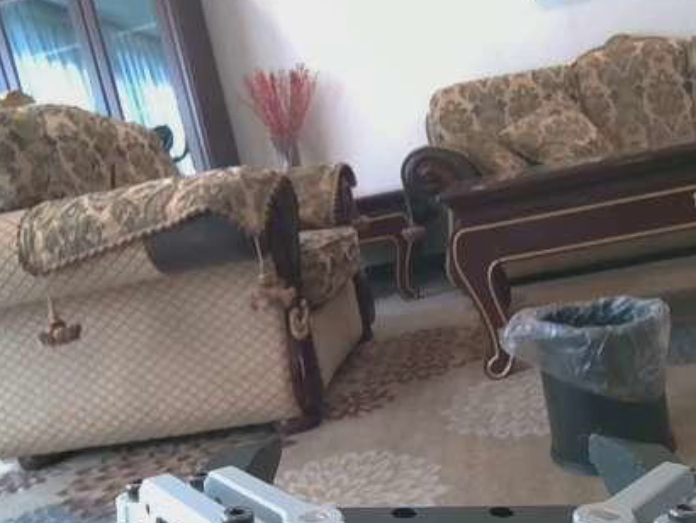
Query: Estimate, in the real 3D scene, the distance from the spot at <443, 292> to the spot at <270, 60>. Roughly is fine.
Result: That's roughly 6 ft.
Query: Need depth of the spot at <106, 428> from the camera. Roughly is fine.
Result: 6 ft from the camera.
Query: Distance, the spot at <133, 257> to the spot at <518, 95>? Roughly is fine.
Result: Estimated: 8 ft.
